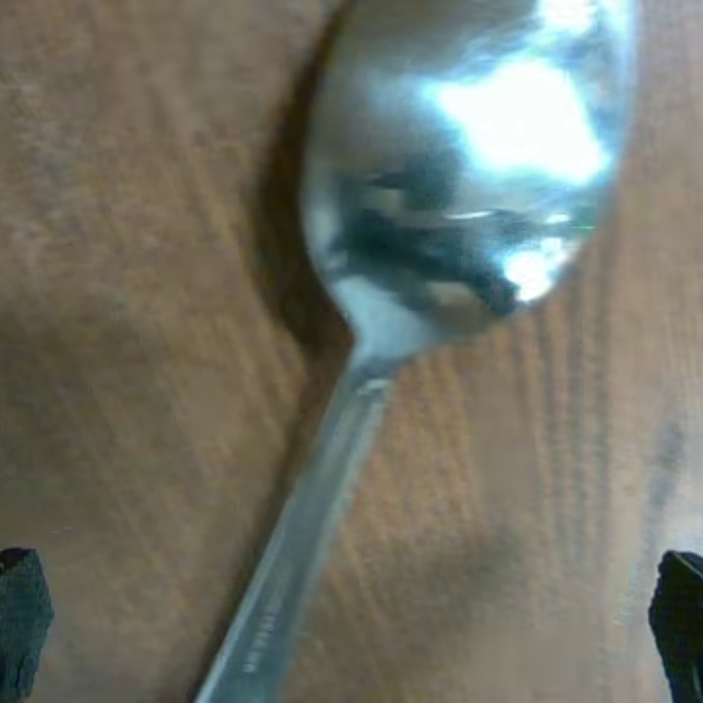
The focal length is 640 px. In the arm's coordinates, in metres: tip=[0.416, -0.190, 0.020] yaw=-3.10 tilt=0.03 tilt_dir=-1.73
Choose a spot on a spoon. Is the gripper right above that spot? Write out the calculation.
Spoon: at (475, 145)
Where the gripper would land: (341, 478)
Offset right in the image ~ 0.018 m
Offset up in the image ~ 0.061 m
Image right, in the arm's axes = (cos(yaw), sin(yaw)) = (cos(-3.10), sin(-3.10)) = (-0.999, -0.042)
Image up, in the arm's axes = (-sin(yaw), cos(yaw)) = (0.042, -0.999)
Move = offset right * image right + offset up * image up = 0.018 * (-0.999, -0.042) + 0.061 * (0.042, -0.999) = (-0.015, -0.062) m
Goal = tip + move = (0.416, -0.190) + (-0.015, -0.062) = (0.401, -0.252) m
Length of the move = sqrt((-0.015)**2 + (-0.062)**2) = 0.064 m
Lined up (within 0.02 m)? 0.064 >= 0.02, so no
